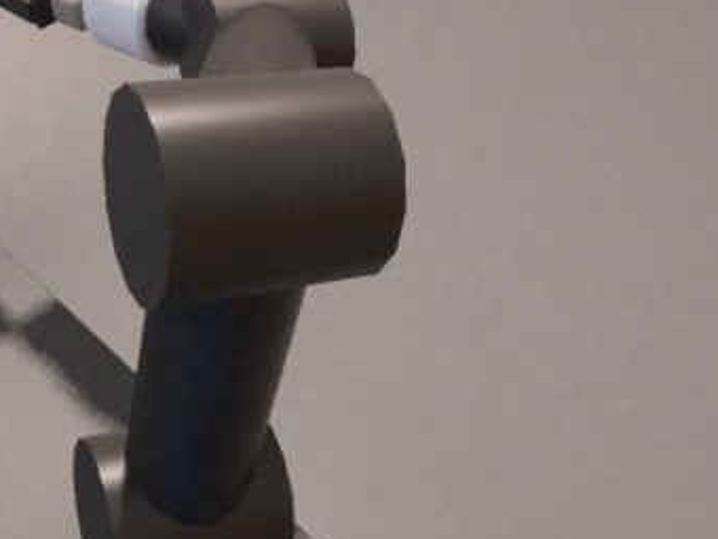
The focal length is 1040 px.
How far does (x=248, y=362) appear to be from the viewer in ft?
1.269

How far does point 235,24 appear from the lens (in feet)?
1.710

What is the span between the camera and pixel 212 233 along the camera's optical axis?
12.61 inches

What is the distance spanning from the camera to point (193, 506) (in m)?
0.445

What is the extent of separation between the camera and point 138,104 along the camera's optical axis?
0.326m

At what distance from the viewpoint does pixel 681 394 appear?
2.002 m

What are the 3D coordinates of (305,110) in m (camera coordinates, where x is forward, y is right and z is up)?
(0.340, -0.018, 0.052)

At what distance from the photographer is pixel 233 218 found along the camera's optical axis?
1.059ft

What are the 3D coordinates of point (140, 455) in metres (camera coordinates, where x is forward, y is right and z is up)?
(0.436, -0.092, -0.079)

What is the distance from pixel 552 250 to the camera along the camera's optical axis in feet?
7.128

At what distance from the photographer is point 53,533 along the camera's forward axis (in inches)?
25.70

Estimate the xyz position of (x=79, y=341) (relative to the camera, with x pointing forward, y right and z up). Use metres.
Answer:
(0.753, -0.206, -0.053)

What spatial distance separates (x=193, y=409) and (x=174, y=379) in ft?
0.052
